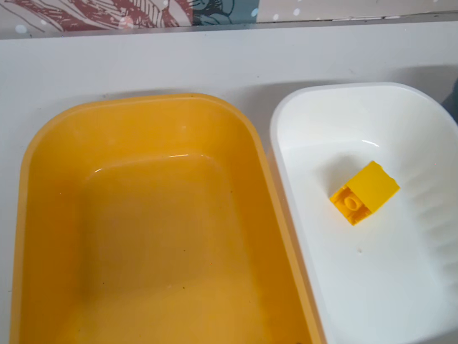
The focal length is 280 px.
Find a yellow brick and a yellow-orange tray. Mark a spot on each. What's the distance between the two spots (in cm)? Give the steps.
Yellow brick: at (366, 191), depth ≈ 23.7 cm
Yellow-orange tray: at (152, 235), depth ≈ 23.5 cm
Gap across the image ≈ 18.2 cm
Depth gap = 23.7 - 23.5 = 0.2 cm
Distance = √(gap across the image² + depth gap²) = √(18.2² + 0.2²) = 18.2 cm
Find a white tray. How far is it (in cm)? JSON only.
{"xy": [422, 300], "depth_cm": 23.8}
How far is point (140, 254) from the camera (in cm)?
22.8
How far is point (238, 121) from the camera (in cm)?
21.4
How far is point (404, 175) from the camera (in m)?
0.273
